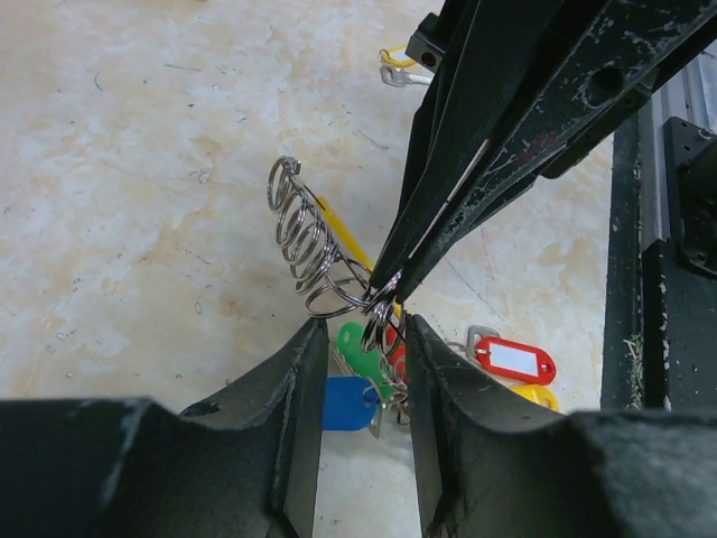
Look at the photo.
pixel column 239, row 327 camera depth:
0.216 metres
camera range to pixel column 411, row 289:
0.135 metres
dist pixel column 173, row 147 to pixel column 105, row 506:
0.262 metres
farther from camera (pixel column 590, row 107 vs pixel column 173, row 147):
Pixel column 173, row 147
pixel column 43, row 79 observed depth:
0.267 metres
lens-to-pixel column 105, row 506 distance:
0.040 metres
measured depth of pixel column 381, row 170:
0.300 metres
